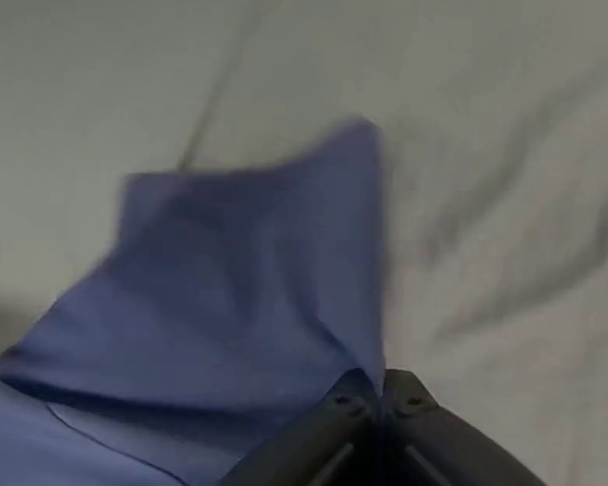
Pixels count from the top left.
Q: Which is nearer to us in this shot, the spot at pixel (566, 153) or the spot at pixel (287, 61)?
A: the spot at pixel (566, 153)
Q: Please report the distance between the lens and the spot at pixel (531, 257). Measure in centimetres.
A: 18.6 cm
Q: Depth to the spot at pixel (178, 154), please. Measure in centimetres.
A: 23.6 cm
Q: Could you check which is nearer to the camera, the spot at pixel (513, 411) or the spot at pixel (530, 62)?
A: the spot at pixel (513, 411)
